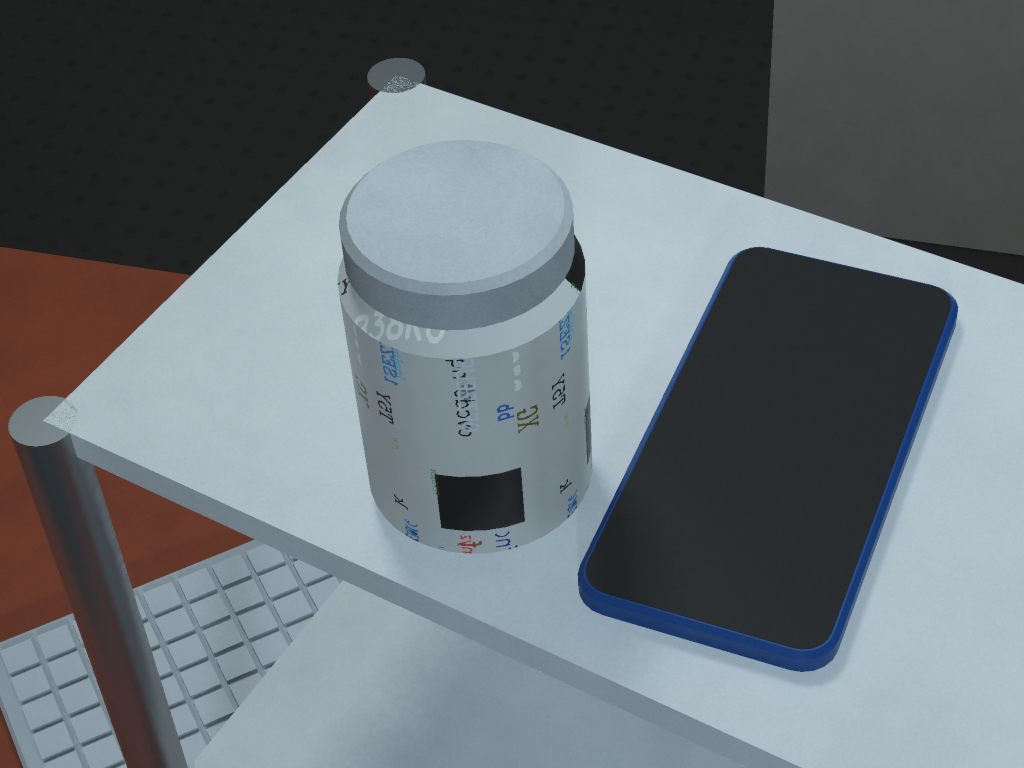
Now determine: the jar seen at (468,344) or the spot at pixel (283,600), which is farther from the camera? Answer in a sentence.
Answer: The spot at pixel (283,600) is the more distant one.
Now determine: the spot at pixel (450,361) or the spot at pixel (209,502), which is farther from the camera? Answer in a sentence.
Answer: The spot at pixel (209,502) is the more distant one.
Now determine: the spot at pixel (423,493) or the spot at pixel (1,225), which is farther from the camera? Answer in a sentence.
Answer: The spot at pixel (1,225) is the more distant one.
